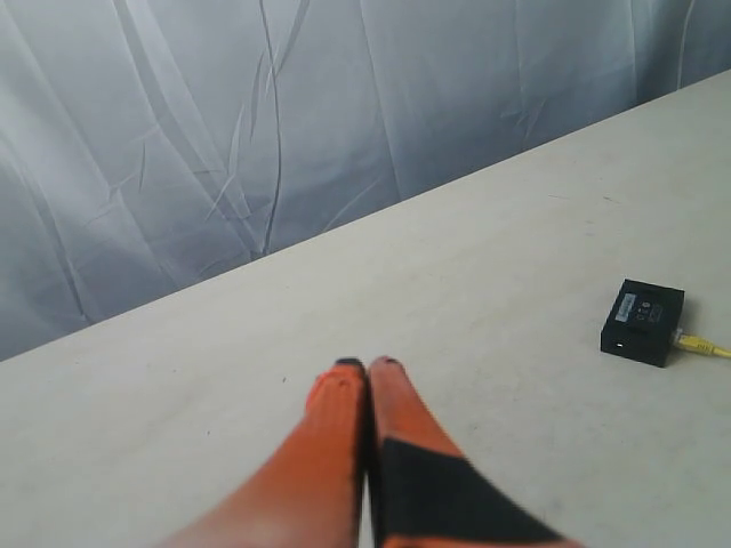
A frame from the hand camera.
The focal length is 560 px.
Estimate how far the point at x=255, y=160 lies from the point at x=147, y=332 in the physical scene. In cm, please. No need to be exact. Don't use digits.
thirty centimetres
What's the 3D distance the point at x=675, y=491 to the point at x=19, y=341 in cm? No need to be exact. Don't use digits.
eighty-one centimetres
What's the depth to the point at x=427, y=403 in cm? No need to be exact. Don't use digits.
fifty-one centimetres
How far away from the viewer does the point at x=286, y=276 sit in cm? No need to be exact. Don't use digits.
seventy-three centimetres
Depth check: which is nearer the camera, the point at x=255, y=160 or the point at x=147, y=332?
the point at x=147, y=332
Straight-line distance, the point at x=557, y=145 to the point at x=286, y=276 in cm? No need to be exact. Don't use digits.
forty-eight centimetres
